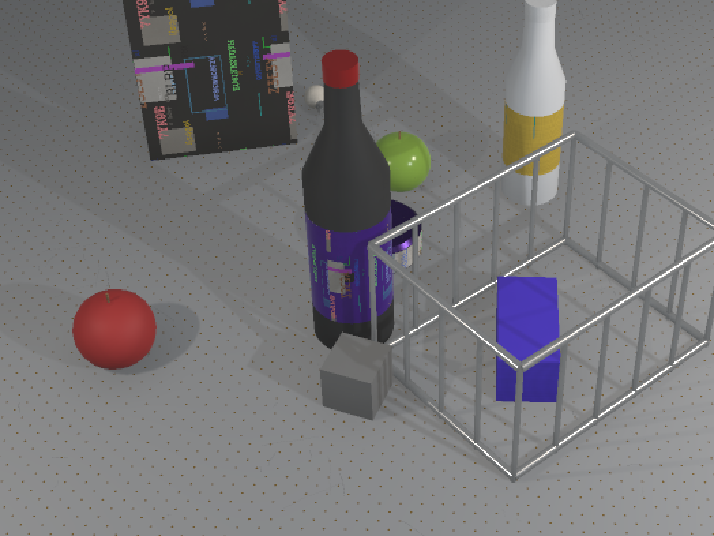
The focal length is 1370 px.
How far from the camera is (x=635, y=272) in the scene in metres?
1.30

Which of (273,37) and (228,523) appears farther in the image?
(273,37)

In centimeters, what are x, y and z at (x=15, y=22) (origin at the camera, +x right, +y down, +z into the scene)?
(-41.9, -30.2, 171.7)

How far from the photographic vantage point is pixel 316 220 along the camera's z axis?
1183 mm

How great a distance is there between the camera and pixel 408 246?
134.0 centimetres

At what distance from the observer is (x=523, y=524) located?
1129mm

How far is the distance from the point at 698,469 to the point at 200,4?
2.178 feet

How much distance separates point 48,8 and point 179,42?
15.65 inches

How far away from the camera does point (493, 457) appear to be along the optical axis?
1170mm

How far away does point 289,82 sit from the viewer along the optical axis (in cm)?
146.2

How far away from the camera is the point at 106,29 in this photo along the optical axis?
1.70m

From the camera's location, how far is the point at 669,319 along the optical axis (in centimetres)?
129.1

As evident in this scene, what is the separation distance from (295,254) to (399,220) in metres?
0.11

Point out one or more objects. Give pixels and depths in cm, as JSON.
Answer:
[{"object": "bottle", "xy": [346, 212], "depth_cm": 116.2}, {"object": "box", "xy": [209, 40], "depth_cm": 141.3}, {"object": "block", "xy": [356, 375], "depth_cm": 119.3}]

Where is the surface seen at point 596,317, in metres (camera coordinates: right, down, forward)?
(0.194, 0.040, 1.101)

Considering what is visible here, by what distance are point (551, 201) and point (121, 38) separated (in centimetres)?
58.7
